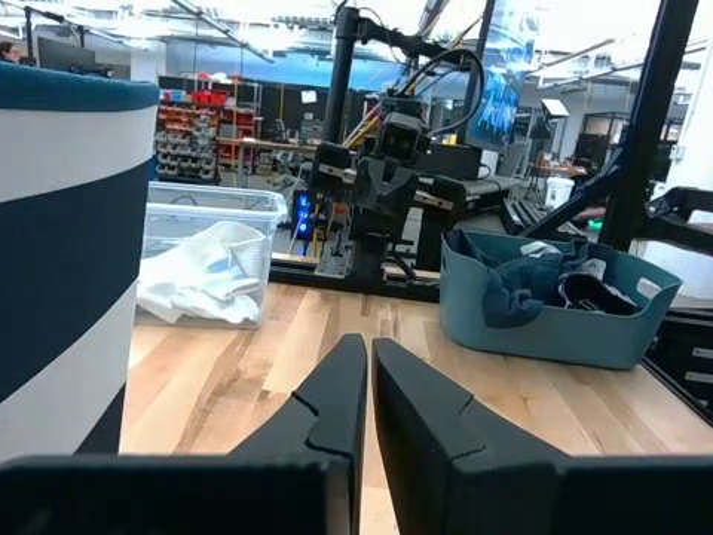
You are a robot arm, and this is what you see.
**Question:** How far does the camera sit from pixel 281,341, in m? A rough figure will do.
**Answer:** 0.48 m from the camera.

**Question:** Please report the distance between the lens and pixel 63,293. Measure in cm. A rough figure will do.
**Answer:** Looks like 17 cm.

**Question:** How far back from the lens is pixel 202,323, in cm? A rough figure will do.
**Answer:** That's 50 cm.

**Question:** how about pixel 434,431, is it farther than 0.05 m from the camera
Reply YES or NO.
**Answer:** YES

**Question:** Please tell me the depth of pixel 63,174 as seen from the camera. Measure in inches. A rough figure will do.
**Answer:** 6 in from the camera.

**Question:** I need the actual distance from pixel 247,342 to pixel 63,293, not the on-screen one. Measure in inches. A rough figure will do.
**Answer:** Around 12 in, point to point.

